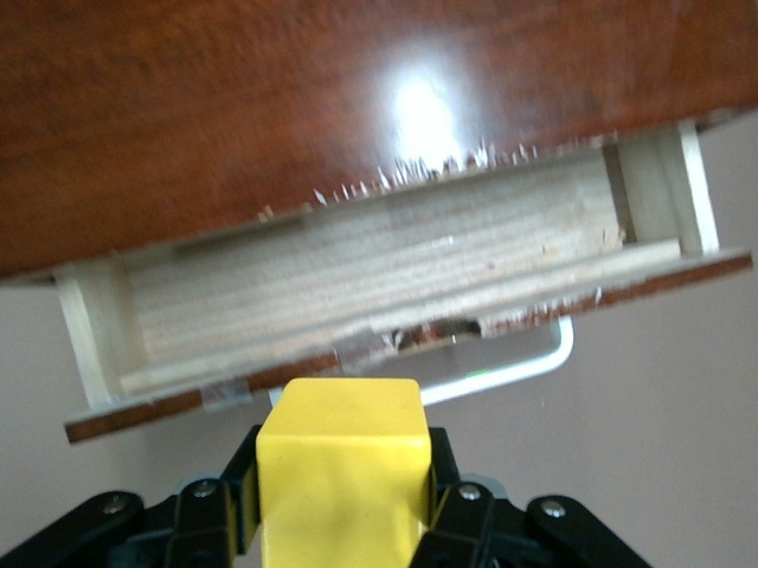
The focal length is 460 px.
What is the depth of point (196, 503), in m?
0.110
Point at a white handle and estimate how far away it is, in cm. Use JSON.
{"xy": [548, 361], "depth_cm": 27.0}
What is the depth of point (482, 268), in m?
0.280
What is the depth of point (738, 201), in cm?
43.3
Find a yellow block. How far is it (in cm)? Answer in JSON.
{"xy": [344, 443], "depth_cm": 13.0}
